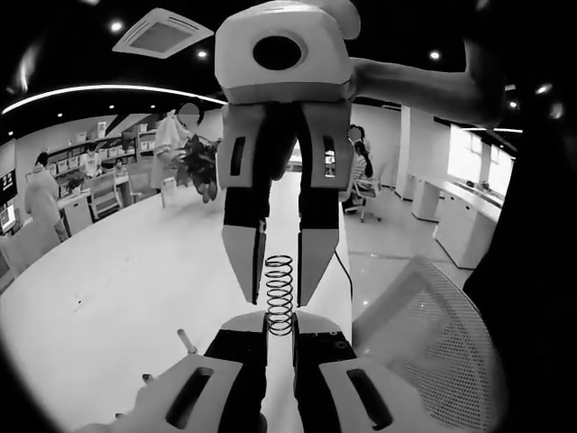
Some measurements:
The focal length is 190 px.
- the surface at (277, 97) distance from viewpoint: 0.10 metres
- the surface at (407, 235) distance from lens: 2.39 metres
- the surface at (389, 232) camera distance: 2.50 metres
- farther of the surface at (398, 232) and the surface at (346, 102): the surface at (398, 232)
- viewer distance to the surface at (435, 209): 2.83 metres
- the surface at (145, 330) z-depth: 0.24 metres
